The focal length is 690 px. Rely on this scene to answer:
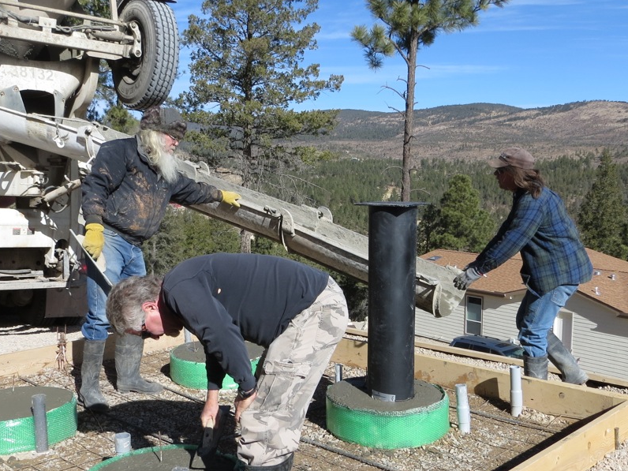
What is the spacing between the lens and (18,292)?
7.61 metres

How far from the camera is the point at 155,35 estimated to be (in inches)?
256

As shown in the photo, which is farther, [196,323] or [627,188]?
[627,188]

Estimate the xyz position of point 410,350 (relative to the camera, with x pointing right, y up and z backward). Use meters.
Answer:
(0.60, -0.72, -4.29)

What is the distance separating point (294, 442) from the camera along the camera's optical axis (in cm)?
270

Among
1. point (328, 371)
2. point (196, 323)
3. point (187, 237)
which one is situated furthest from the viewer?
point (187, 237)

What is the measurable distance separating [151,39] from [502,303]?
52.9 feet

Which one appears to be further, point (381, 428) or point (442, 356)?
point (442, 356)

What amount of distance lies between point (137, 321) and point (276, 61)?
19462mm

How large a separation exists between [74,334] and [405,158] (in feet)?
30.7

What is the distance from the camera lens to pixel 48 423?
390 cm

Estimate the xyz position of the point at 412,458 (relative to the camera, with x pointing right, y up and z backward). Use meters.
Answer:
(0.55, -1.26, -3.86)

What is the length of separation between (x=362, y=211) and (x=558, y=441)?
3969cm

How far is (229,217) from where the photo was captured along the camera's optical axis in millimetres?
5322

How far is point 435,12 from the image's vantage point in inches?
522

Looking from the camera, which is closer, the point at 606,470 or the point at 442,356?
the point at 606,470

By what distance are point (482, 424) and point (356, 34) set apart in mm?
10341

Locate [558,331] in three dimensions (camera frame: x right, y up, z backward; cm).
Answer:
(711, -280, -2007)

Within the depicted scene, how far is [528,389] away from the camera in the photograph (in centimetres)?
475

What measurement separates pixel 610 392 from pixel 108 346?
13.1 feet

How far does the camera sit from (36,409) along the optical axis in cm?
375

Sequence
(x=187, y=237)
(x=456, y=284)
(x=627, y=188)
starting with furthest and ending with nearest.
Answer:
(x=627, y=188), (x=187, y=237), (x=456, y=284)

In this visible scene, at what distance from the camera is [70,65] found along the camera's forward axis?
253 inches
